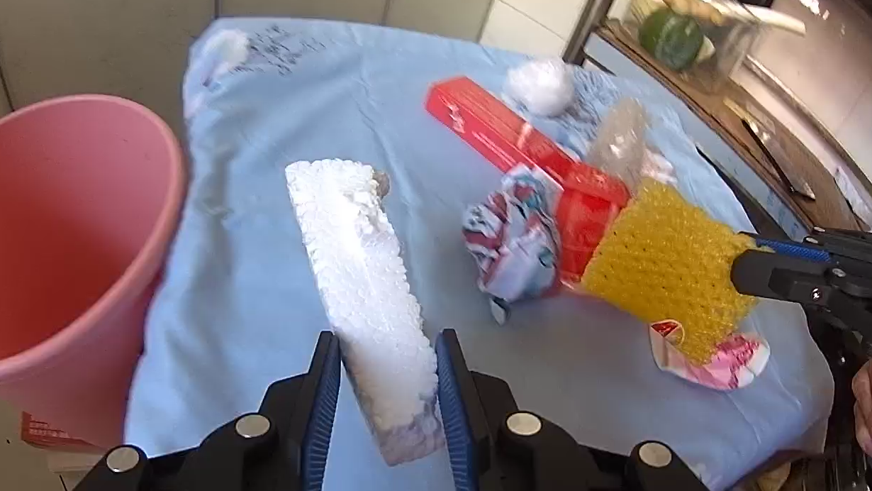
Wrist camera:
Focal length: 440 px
[request] With pixel x growing to the right, is the x of the white foam block at pixel (365, 293) minus the x of the crumpled printed wrapper positive or negative?
[reply] negative
[request] If I drag the white fluffy wad straight toward the white foam block at pixel (365, 293), which way does it move in the image, left or right?
[reply] left
[request] After a vertical flip of this frame, where would the pink plastic bin at pixel (32, 250) appear: left or right?
[reply] left
[request] To set a cup down right next to the pink plastic bin at pixel (32, 250), which side of the image should it go on, left or right?
[reply] left
[request] A list sorted from nearest to farthest from the camera puts the white foam block at pixel (365, 293) before the white fluffy wad. Is that order wrong or correct?
[reply] correct
